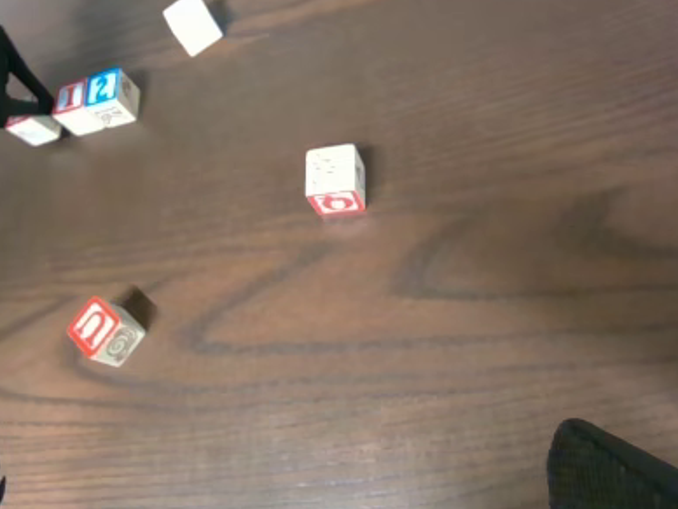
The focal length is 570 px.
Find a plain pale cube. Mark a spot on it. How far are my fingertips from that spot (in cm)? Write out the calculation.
Where the fingertips would meet: at (262, 466), depth ≈ 9.5 cm
Plain pale cube: at (193, 25), depth ≈ 43.1 cm
Forward = object depth - fingertip depth = 43.1 - 9.5 = 33.6 cm
Right of the fingertips ≈ -5.4 cm
Down from the fingertips ≈ -21.2 cm
Total distance = √(forward² + right² + down²) = √(33.6² + (-5.4)² + (-21.2)²) = 40.1 cm
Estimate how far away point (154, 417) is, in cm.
35.2
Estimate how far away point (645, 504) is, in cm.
7.1
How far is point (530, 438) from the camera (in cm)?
27.3
